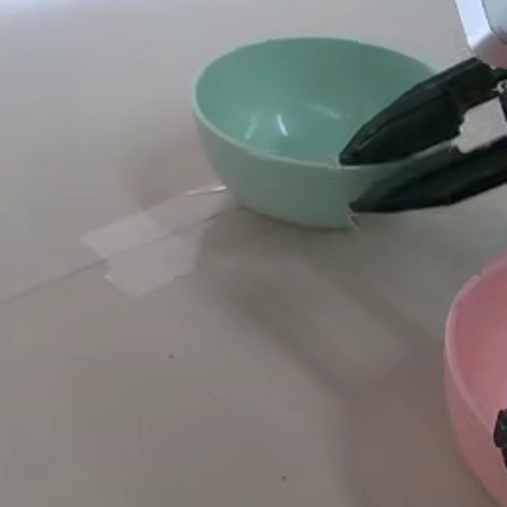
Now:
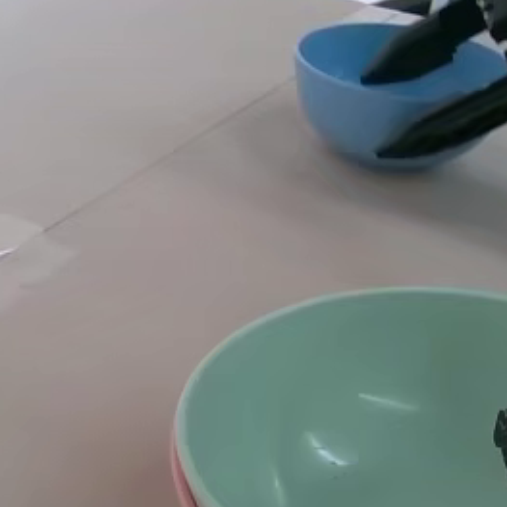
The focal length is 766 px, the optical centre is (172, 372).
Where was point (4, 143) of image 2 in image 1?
hidden
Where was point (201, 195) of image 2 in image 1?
out of view
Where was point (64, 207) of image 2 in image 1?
hidden
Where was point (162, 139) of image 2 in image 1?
hidden
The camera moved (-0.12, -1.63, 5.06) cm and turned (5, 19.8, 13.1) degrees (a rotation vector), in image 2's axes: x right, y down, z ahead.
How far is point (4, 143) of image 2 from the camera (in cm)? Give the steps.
Same point in image 1: hidden, so can't triangulate
Estimated depth ≈ 48.7 cm
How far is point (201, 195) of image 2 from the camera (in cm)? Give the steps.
Same point in image 1: out of view, so can't triangulate
Estimated depth ≈ 43.6 cm
